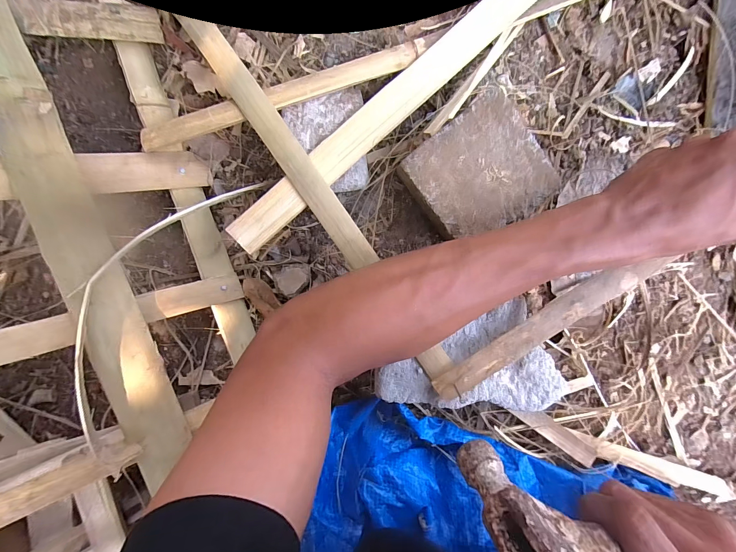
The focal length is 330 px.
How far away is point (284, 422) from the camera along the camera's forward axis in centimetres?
18.1

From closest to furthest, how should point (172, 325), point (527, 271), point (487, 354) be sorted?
1. point (527, 271)
2. point (487, 354)
3. point (172, 325)

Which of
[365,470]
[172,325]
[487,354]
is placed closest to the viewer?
[487,354]

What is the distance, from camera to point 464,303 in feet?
0.747

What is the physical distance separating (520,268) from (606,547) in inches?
5.94

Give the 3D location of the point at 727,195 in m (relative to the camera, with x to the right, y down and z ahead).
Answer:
(0.226, -0.050, 0.207)

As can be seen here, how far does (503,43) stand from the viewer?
0.298 m

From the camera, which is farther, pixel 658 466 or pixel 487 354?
pixel 658 466

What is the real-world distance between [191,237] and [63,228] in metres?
0.089

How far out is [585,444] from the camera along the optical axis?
326 millimetres

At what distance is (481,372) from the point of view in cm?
27.7

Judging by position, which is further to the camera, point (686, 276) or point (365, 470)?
point (686, 276)

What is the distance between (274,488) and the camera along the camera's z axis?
160mm

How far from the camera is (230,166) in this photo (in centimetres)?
33.0

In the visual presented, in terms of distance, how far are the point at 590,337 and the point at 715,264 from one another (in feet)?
0.517

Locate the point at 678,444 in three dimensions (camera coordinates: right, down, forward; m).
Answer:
(0.351, 0.191, 0.372)

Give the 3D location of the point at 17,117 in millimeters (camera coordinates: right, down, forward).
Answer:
(-247, -112, 232)

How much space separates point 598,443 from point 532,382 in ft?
0.444

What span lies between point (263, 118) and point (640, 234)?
29.6 cm

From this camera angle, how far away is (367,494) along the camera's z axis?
0.298 meters

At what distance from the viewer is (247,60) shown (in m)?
0.304

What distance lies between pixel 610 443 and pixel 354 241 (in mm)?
343

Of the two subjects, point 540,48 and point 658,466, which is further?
point 658,466
